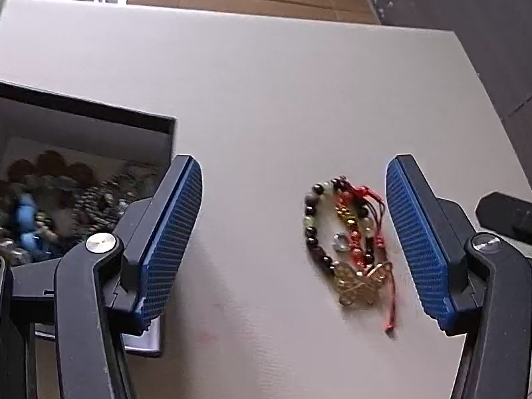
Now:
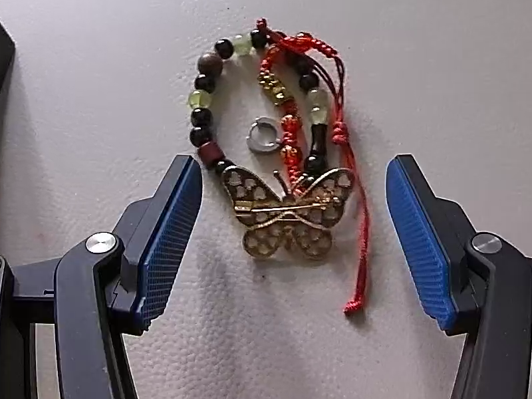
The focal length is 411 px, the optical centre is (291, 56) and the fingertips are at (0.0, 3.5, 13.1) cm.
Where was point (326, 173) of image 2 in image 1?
[378, 263]
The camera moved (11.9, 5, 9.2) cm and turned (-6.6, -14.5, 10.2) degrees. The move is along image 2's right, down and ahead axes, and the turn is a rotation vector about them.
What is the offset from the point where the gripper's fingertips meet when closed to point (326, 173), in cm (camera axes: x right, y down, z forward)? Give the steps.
In image 1: (378, 263)
Lens distortion: too large to triangulate
Estimated depth ≈ 12.5 cm
Right of the camera = (x − centre x) × depth / focal length = (326 − 291) × 12.5 / 411 = 1.1 cm
Down from the camera = (y − centre y) × depth / focal length = (173 − 56) × 12.5 / 411 = 3.6 cm
Offset = (right, down, depth) − fingertips = (1.1, 3.6, 12.5) − (0.0, 3.5, 13.1) = (1.1, 0.1, -0.6) cm
Between the fingers? yes
